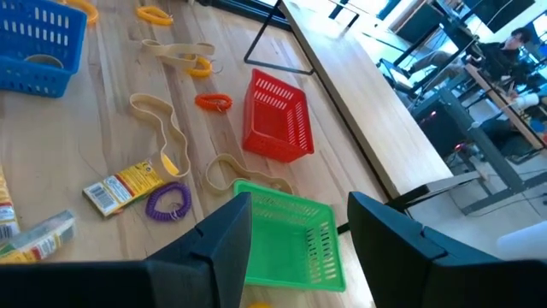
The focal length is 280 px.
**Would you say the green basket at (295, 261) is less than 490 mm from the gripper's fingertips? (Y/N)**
Y.

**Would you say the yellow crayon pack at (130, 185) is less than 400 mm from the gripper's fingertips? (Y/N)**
Y.

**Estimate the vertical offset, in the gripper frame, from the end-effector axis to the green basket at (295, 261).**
Down by 217 mm.

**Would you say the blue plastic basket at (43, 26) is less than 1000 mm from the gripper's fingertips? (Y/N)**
Y.

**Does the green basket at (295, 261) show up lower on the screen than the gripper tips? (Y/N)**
Y.

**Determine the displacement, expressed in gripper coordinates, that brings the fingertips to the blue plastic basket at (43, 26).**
Left by 306 mm, up by 84 mm, forward by 278 mm.

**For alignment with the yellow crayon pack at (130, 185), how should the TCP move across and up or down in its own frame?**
Left by 176 mm, down by 84 mm.

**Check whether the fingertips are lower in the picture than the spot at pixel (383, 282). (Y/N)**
N.

